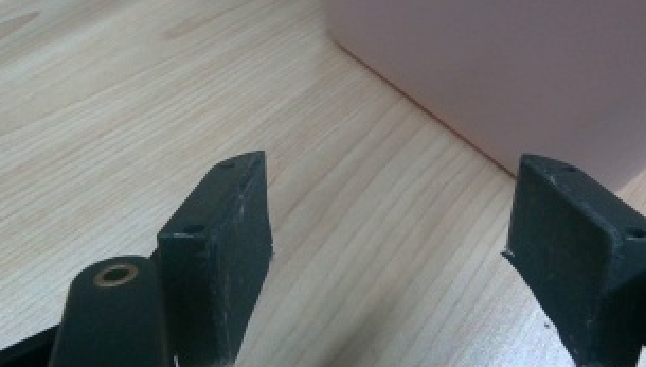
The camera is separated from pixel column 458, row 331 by 15.1 centimetres.
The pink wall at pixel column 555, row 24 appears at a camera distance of 12.9 centimetres.
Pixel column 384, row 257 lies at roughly 16.4 centimetres from the camera.
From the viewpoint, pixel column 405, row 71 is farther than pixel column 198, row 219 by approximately 11.3 centimetres.
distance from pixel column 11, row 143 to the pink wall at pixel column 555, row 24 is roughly 20.0 centimetres
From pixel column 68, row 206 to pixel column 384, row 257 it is 11.5 centimetres.
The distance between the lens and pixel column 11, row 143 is 18.5 centimetres.
